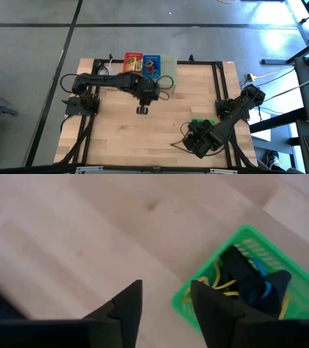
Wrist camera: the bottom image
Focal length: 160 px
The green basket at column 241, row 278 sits 10.7 centimeters from the gripper's fingertips.
